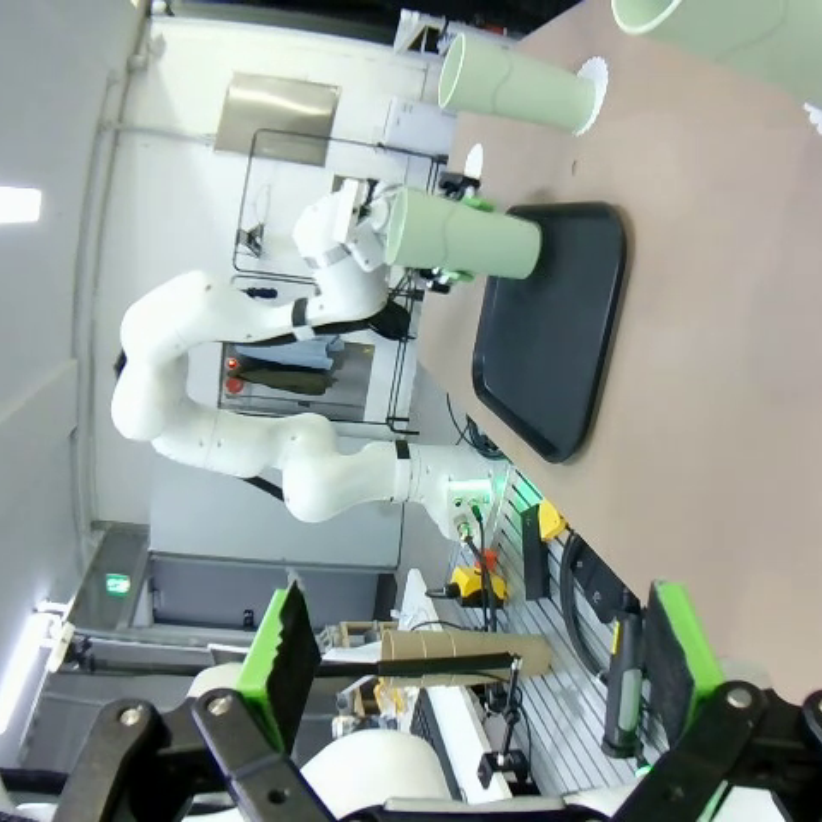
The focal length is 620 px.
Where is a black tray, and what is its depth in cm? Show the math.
Location: (548, 324)
Edge pixels: (523, 438), (570, 205)
Apparent size = sqrt((570 - 523)^2 + (438 - 205)^2) = 238 px
True size ≈ 26.4 cm
Distance = focal length * true size / apparent size = 620 * 26.4 / 238 = 68.8 cm
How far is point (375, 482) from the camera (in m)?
1.099
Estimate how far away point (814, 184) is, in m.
0.329
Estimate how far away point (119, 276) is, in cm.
382.3
